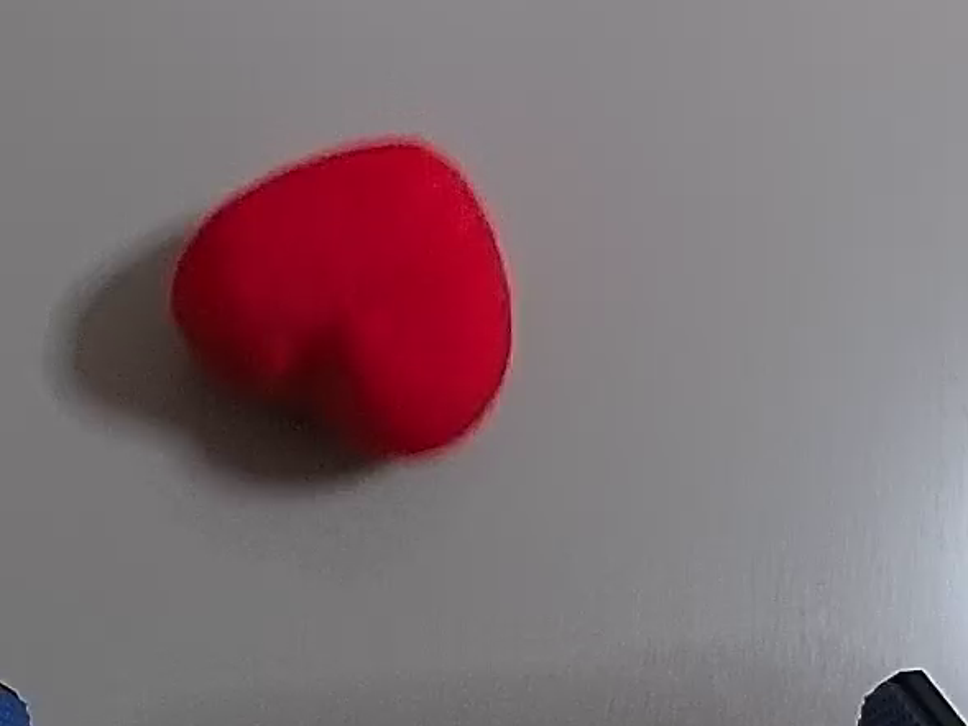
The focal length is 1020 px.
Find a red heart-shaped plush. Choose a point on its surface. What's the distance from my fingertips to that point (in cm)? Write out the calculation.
Where the fingertips would meet: at (453, 694), depth ≈ 13.1 cm
Red heart-shaped plush: at (342, 288), depth ≈ 14.0 cm
Forward = object depth − fingertip depth = 14.0 − 13.1 = 0.9 cm
Right of the fingertips ≈ -1.5 cm
Down from the fingertips ≈ -5.4 cm
Total distance = √(forward² + right² + down²) = √(0.9² + (-1.5)² + (-5.4)²) = 5.7 cm
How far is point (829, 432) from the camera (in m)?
0.17
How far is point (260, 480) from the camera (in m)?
0.15
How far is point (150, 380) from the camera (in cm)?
15.3
